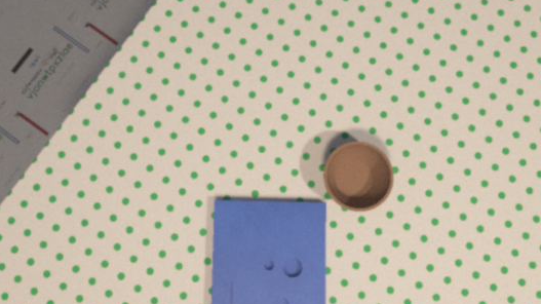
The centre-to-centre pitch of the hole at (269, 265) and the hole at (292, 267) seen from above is 2.9 cm.
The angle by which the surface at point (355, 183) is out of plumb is 90°.
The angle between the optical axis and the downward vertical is 7°.
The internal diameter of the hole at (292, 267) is 2.4 cm.
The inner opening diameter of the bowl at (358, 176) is 7.7 cm.
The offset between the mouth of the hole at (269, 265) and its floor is 0.7 cm.
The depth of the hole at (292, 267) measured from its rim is 0.8 cm.
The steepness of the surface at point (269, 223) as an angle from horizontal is 0°.
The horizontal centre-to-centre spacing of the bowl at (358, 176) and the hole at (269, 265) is 15.1 cm.
